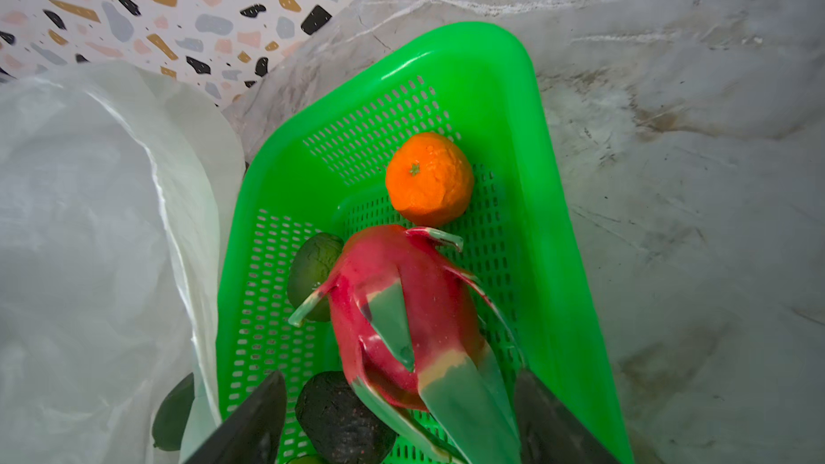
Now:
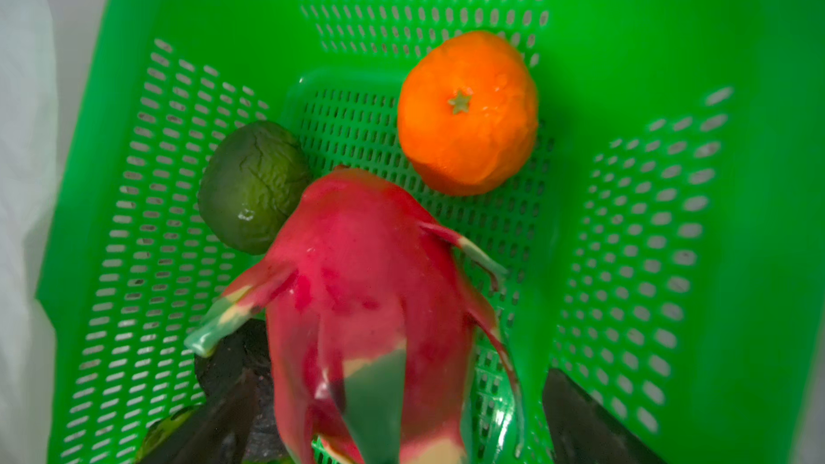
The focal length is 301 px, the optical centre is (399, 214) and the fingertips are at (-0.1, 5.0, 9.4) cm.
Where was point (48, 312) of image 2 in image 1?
[216, 354]
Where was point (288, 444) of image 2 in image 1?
[350, 370]
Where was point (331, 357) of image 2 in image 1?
[360, 295]
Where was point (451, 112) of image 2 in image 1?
[412, 176]
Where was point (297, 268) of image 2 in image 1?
[340, 272]
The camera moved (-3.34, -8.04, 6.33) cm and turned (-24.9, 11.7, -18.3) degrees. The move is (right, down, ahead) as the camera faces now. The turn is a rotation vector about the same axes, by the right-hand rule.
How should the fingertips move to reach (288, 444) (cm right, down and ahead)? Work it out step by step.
In image 1: (350, 370)
Lens distortion: small
Without the rotation = (350, 370) rotated by (24.9, -11.7, 18.3) degrees = (267, 203)
Disparity in y = 203 - 444 = -241 px
Pixels from centre = 203 - 214 = -11 px
Depth = (focal length · move down - pixels from centre · move ahead) / disparity = (301 · (-8.04) - (-11) · 6.33) / (-241) = (-2420.04 - (-69.63)) / (-241) = -2350.41 / (-241) = 9.8 cm
Right of the camera ≈ -3.6 cm
Down from the camera ≈ 7.0 cm
From the fingertips = (right, down, depth) - fingertips = (-3.6, 7.0, 9.8) - (-0.1, 5.0, 9.4) = (-3.5, 2.0, 0.4) cm
Would closing now pinch that exact spot? no
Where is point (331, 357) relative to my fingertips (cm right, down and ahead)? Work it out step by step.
In image 1: (360, 295)
Lens distortion: small
Without the rotation = (360, 295) rotated by (24.9, -11.7, 18.3) degrees = (292, 137)
Disparity in y = 137 - 357 = -220 px
Pixels from centre = 137 - 214 = -77 px
Depth = (focal length · move down - pixels from centre · move ahead) / disparity = (301 · (-8.04) - (-77) · 6.33) / (-220) = (-2420.04 - (-487.41)) / (-220) = -1932.63 / (-220) = 8.8 cm
Right of the camera ≈ -2.0 cm
Down from the camera ≈ 3.9 cm
From the fingertips = (right, down, depth) - fingertips = (-2.0, 3.9, 8.8) - (-0.1, 5.0, 9.4) = (-1.9, -1.1, -0.6) cm
Would closing now pinch that exact spot? maybe
